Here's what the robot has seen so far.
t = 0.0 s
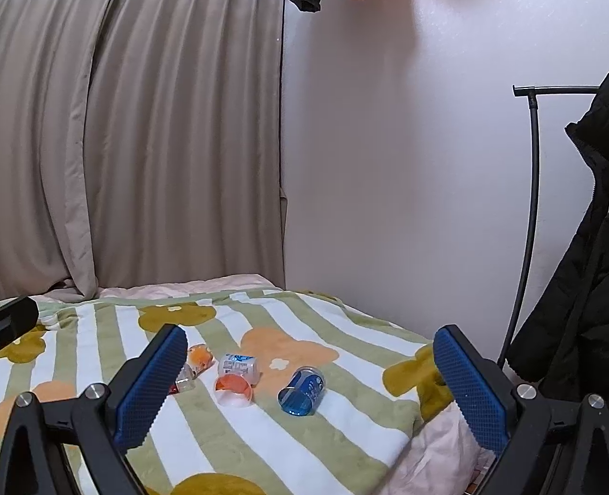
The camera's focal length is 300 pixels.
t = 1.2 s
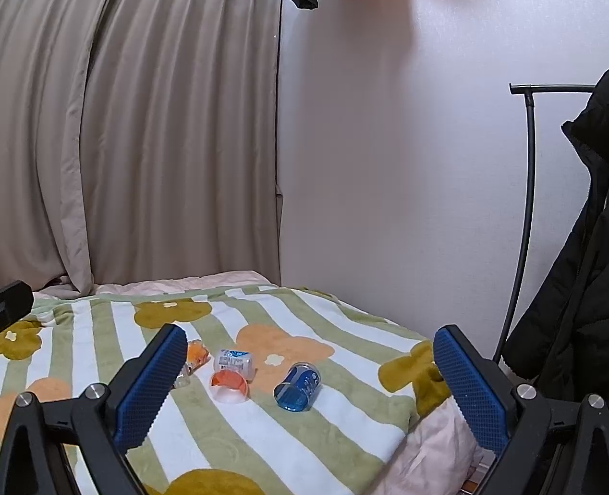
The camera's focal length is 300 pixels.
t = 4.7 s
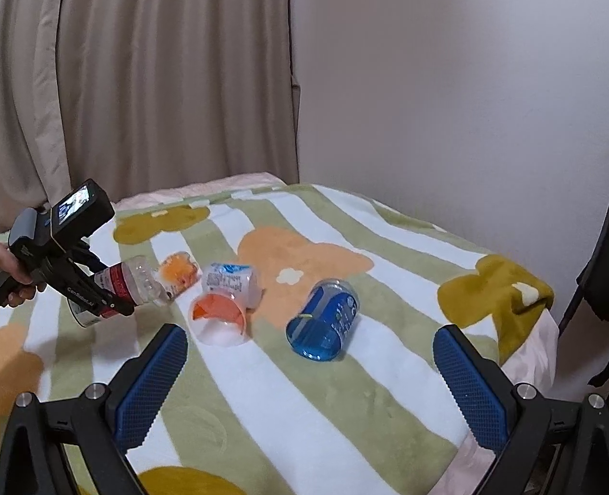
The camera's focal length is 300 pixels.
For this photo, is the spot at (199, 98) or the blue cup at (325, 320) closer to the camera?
The blue cup at (325, 320)

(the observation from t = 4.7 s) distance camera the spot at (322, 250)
About 21.1 inches

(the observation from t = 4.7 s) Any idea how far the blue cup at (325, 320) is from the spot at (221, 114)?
About 41.3 inches

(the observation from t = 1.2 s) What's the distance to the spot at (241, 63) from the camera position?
About 49.1 inches

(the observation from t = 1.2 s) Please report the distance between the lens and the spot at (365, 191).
About 40.0 inches

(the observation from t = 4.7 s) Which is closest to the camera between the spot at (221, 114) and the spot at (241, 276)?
The spot at (241, 276)

